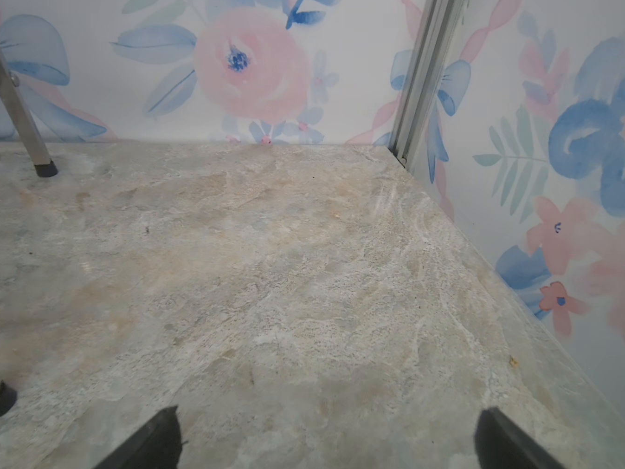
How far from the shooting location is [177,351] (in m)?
0.20

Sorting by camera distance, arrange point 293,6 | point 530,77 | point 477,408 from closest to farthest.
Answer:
point 477,408 → point 530,77 → point 293,6

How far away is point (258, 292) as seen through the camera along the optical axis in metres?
0.25

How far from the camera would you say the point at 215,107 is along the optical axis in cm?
43.3

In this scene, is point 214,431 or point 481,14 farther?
point 481,14

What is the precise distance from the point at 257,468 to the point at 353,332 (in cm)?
10.0

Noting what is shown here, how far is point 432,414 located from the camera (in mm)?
187

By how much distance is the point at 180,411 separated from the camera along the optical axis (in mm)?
177

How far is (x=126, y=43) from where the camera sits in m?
0.37

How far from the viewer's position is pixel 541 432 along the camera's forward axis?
18.5cm

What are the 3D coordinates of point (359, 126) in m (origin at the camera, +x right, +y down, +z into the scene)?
(0.075, -0.158, 0.492)

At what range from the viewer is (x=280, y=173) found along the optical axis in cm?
38.0

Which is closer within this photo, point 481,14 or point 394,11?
point 481,14

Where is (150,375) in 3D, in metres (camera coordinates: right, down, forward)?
(-0.097, 0.080, 0.191)

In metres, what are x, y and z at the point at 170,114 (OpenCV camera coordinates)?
(-0.184, -0.145, 0.424)

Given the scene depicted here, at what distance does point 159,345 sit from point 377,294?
162 millimetres

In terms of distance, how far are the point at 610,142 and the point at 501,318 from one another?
161 mm

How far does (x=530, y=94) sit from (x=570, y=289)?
186mm

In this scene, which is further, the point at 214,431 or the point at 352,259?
the point at 352,259

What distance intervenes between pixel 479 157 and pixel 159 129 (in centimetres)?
41.4

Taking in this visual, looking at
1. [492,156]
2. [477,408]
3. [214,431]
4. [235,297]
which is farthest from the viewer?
[492,156]

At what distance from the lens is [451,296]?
26.2cm

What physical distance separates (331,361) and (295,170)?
0.24m
